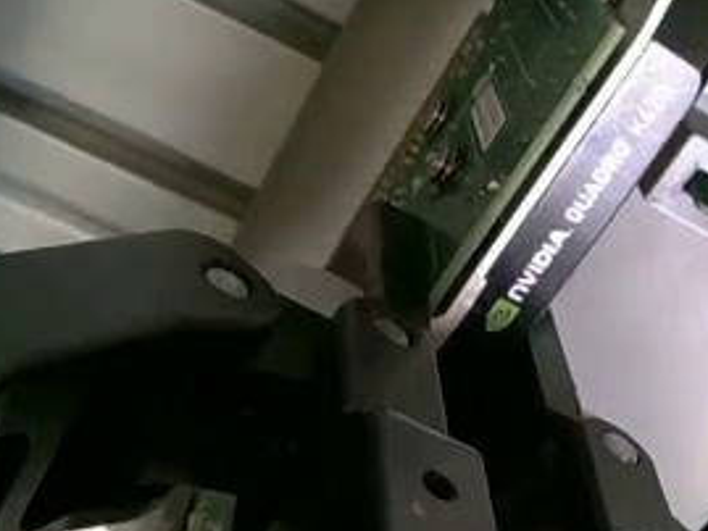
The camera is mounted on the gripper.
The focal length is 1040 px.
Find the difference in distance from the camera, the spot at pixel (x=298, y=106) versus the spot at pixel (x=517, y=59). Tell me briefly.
Estimated 7.1 cm.
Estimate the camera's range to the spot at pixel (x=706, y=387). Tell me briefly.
23.0 cm from the camera.
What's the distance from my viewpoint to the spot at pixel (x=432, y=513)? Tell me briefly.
Estimated at 8.5 cm.
